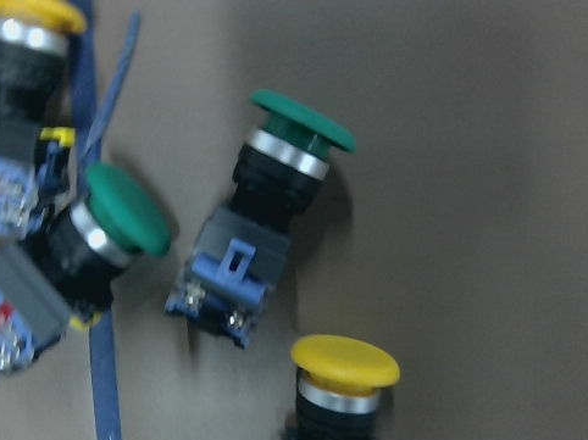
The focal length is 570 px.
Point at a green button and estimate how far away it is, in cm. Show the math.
Position in the image: (125, 210)
Edge pixels: (85, 172), (165, 252)
Apparent size = sqrt((165 - 85)^2 + (252 - 172)^2) = 113 px
Physical size: about 3.6 cm
Depth = focal length * physical size / apparent size = 570 * 3.6 / 113 = 18.2 cm
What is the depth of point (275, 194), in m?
0.174
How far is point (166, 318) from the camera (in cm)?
21.0
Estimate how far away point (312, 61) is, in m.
0.193
